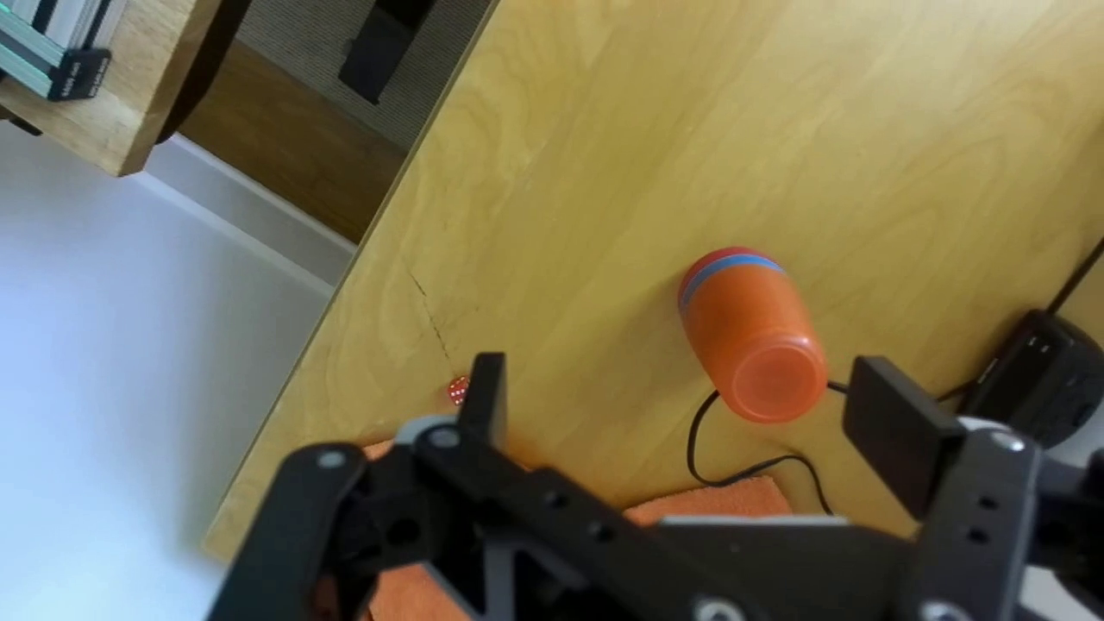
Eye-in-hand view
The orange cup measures 64 mm across.
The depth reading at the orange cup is 347 mm.
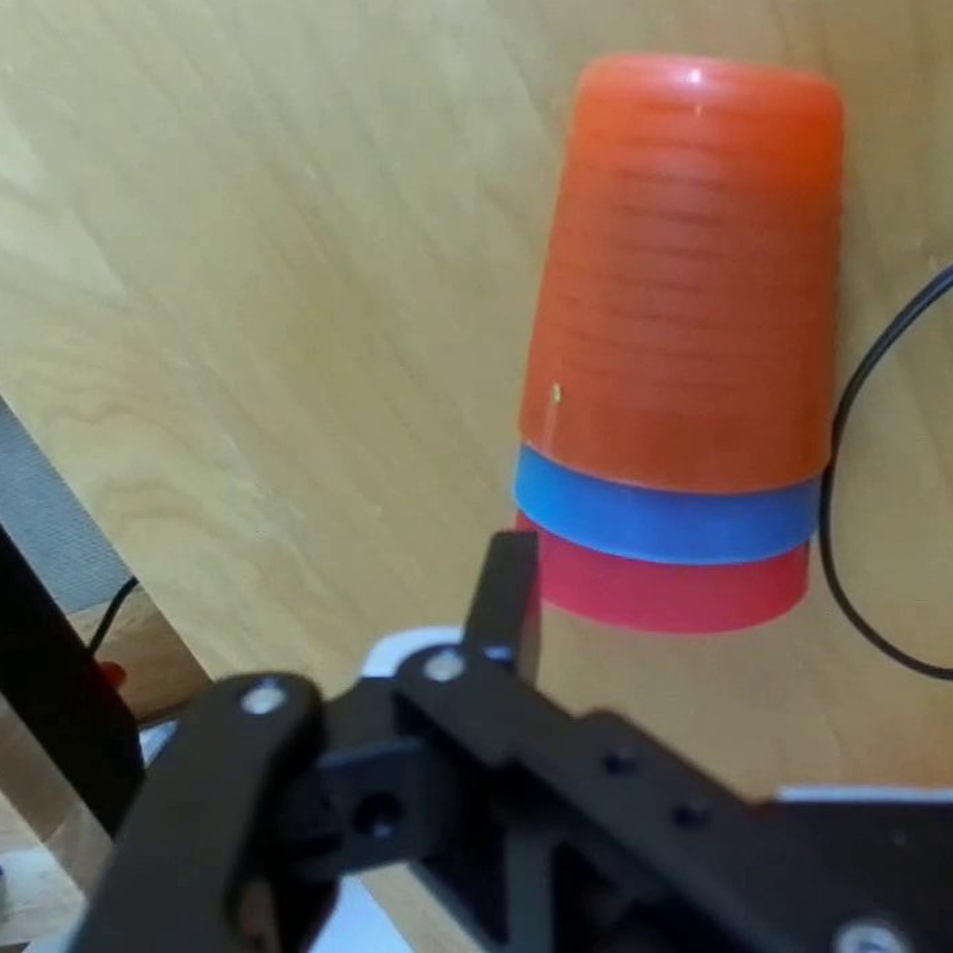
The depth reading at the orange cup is 203 mm.
